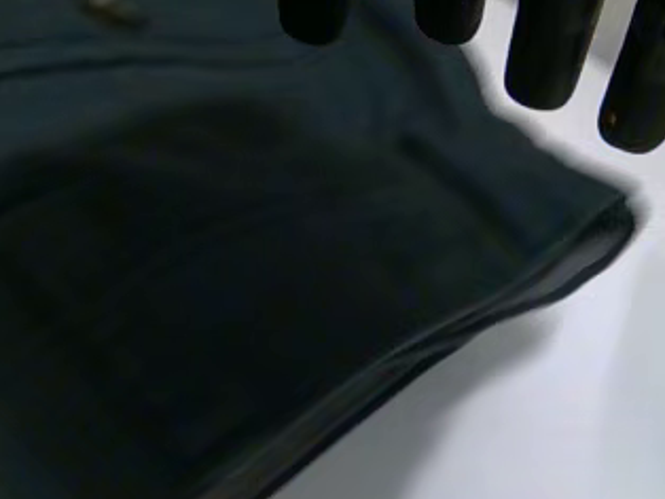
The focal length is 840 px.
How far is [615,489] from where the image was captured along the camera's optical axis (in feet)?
0.829

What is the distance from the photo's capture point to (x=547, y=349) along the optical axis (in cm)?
29.4

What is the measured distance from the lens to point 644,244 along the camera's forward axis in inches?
16.13

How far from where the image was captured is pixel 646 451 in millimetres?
276

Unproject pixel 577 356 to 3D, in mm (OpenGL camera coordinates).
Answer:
(87, -38, -300)

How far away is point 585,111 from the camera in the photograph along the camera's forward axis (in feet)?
1.755

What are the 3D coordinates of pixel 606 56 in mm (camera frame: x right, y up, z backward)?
(199, 139, -635)

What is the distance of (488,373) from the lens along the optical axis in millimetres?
267

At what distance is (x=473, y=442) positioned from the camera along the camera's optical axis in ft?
0.781

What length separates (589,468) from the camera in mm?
255

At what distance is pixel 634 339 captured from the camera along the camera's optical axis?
0.329 m
